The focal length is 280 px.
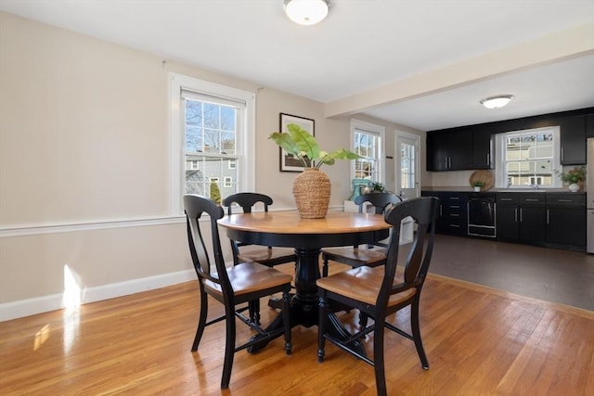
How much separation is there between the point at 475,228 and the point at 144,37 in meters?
6.25

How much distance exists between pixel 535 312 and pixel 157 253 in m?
3.41

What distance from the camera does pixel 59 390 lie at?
1.36m

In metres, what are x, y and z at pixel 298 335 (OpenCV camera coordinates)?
(0.01, 0.93, 1.89)

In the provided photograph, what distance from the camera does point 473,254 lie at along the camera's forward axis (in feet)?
14.0

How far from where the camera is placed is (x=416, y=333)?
1.54 meters

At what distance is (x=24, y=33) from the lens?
217cm

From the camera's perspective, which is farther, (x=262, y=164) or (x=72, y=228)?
(x=262, y=164)

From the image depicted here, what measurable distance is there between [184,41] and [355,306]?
104 inches

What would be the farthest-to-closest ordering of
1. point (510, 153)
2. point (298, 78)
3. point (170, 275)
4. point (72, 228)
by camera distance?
point (510, 153) → point (298, 78) → point (170, 275) → point (72, 228)

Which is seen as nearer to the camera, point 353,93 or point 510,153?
point 353,93

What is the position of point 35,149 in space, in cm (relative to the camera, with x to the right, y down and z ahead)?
(-208, -38, 222)

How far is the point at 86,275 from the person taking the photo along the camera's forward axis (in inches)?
96.3

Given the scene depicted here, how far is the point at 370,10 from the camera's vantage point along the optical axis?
2.11 meters

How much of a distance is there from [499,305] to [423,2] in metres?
2.50

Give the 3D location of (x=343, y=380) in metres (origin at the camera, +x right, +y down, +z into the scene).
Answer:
(0.24, 0.95, 1.44)

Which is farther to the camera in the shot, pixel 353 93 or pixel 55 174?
pixel 353 93

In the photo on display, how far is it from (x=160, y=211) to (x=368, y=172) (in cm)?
372

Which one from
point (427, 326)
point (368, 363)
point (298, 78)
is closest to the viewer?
point (368, 363)

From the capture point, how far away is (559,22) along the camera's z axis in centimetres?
222

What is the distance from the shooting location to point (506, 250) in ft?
15.0

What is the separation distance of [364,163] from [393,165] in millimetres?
867

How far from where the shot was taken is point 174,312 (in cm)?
226
